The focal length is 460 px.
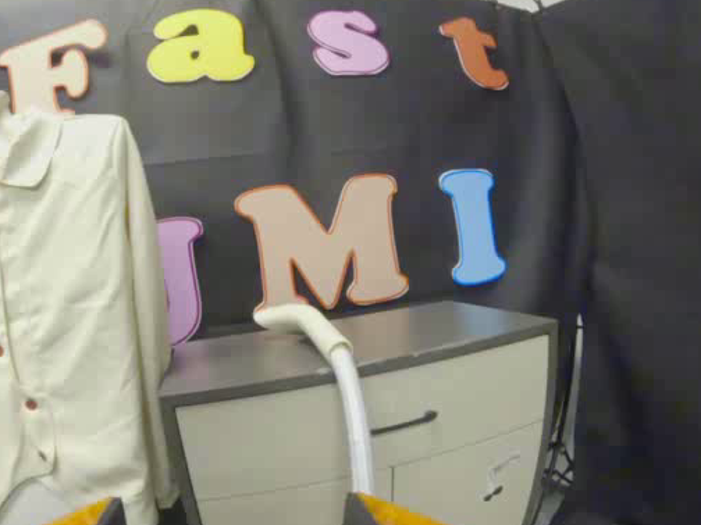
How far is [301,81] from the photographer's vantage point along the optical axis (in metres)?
0.950

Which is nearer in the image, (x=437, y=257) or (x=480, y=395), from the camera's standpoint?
(x=480, y=395)

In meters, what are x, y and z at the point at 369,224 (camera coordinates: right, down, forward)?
(0.043, -0.095, 0.991)

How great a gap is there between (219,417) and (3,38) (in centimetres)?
109.1

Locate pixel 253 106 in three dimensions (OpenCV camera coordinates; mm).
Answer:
(-187, -390, 914)

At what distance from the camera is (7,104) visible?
0.481 m

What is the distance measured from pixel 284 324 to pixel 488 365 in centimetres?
31.5

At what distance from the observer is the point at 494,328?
2.011ft

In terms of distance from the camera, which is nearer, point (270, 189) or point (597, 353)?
point (270, 189)

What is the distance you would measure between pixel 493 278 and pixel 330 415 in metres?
0.723

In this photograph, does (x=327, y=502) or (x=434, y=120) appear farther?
(x=434, y=120)

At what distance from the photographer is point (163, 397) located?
0.435 meters

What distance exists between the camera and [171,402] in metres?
0.437

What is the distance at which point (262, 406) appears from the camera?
469mm

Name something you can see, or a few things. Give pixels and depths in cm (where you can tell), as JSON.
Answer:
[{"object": "grey cabinet", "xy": [426, 336]}, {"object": "cream button-up shirt", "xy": [15, 322], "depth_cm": 42.9}, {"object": "dark handle", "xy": [422, 420], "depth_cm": 53.2}]

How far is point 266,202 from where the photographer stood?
3.003 ft

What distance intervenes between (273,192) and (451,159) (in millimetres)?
446

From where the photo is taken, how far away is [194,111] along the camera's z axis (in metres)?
0.873
